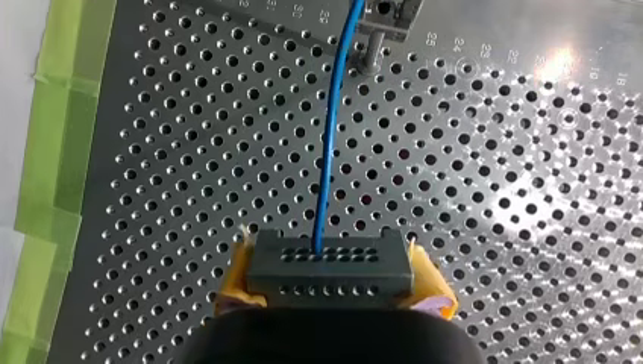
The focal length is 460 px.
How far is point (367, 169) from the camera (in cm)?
34.3
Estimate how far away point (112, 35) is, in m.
0.344
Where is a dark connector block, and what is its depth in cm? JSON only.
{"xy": [358, 276], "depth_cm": 10.8}
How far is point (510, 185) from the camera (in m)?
0.340
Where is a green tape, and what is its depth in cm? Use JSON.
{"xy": [79, 18], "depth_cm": 34.4}
